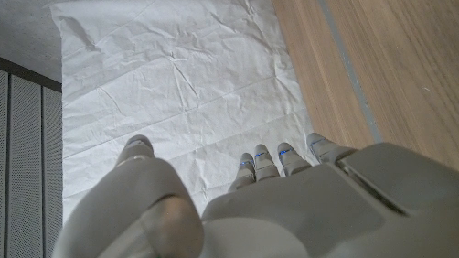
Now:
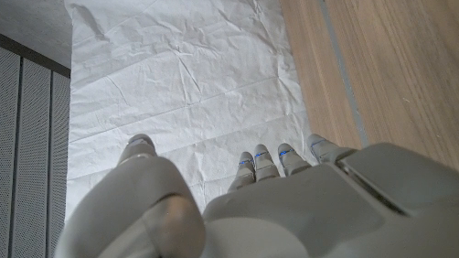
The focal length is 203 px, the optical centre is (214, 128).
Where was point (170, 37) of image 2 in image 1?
[163, 43]
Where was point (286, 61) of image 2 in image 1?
[283, 60]
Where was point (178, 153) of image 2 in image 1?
[179, 161]
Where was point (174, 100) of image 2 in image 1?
[171, 107]
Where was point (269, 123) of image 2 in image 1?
[270, 123]
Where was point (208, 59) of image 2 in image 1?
[203, 63]
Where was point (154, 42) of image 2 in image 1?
[146, 49]
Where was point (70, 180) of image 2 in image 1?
[67, 198]
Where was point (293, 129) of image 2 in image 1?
[295, 128]
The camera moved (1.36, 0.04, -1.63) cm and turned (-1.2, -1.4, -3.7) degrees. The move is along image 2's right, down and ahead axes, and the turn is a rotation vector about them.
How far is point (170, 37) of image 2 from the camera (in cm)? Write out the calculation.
Same point in image 1: (163, 43)
Lens distortion: small, but non-square pixels can throw off triangulation
Depth by eye ≈ 71.5 cm
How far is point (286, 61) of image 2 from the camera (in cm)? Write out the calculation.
Same point in image 1: (283, 60)
Lens distortion: small, but non-square pixels can throw off triangulation
Depth by eye ≈ 60.5 cm
